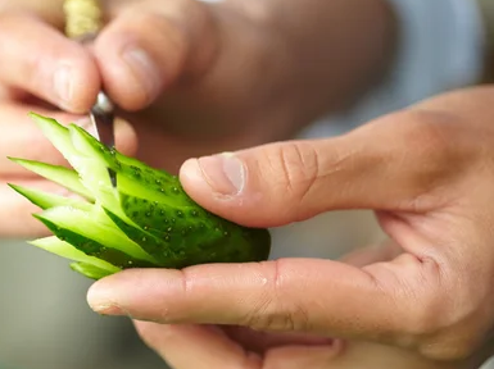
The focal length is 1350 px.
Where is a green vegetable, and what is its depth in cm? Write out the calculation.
Pixel: (126, 212)
Edges: (10, 158), (259, 260)
Span in the image = √((259 - 10)² + (260 - 158)²) = 269 px
True span ≈ 6.2 cm
Depth = focal length · true span / span in the image = 1350 · 6.2 / 269 = 31.1 cm
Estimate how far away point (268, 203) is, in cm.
31.3
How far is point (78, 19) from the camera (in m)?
0.388
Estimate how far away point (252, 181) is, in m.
0.311
